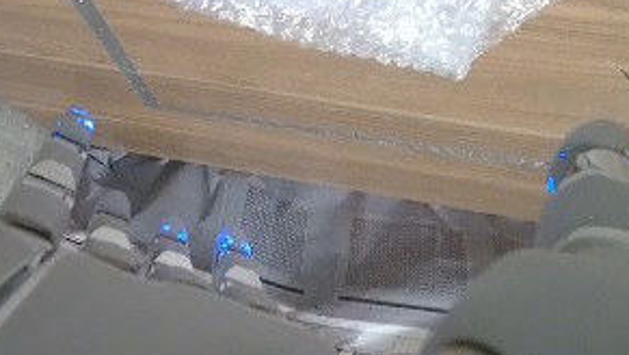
How much deeper does the spot at pixel (277,228) sit in the image than the spot at pixel (478,44)?
=> about 504 mm
How much deeper does the spot at pixel (357,284) sit in the image than the spot at pixel (411,14)?
=> about 496 mm
Compute the depth of the spot at pixel (290,304) in camera coordinates.
=> about 731 mm
